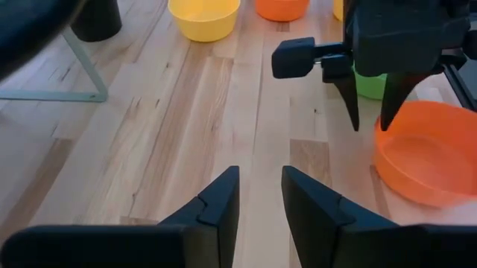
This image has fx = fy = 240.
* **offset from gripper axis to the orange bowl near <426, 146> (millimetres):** right 210, down 52
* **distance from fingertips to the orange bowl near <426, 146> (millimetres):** 272
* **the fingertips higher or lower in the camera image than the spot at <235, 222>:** higher
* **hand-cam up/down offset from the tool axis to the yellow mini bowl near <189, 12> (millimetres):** up 119
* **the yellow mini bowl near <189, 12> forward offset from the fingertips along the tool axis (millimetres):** 385
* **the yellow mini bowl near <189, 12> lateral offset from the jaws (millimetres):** left 103
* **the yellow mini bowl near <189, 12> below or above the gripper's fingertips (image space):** above
